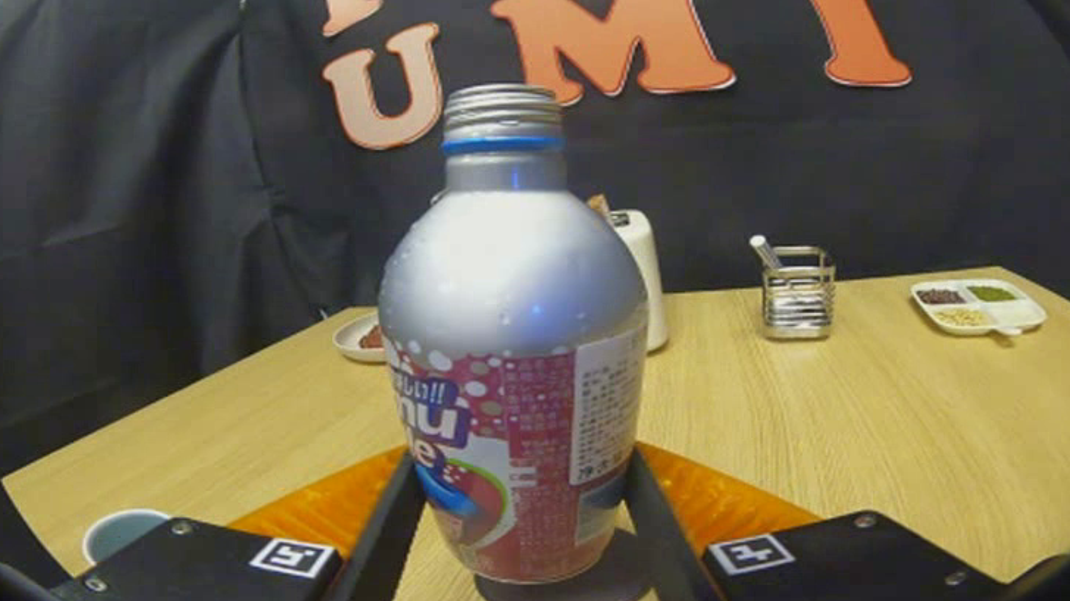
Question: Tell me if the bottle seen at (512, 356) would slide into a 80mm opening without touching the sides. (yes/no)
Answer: Yes.

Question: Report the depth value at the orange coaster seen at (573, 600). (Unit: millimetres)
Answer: Around 190mm.

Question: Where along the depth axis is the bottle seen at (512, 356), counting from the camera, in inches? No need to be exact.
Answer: Around 4in.

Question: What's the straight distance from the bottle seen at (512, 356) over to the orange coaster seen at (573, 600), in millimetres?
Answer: Around 202mm.

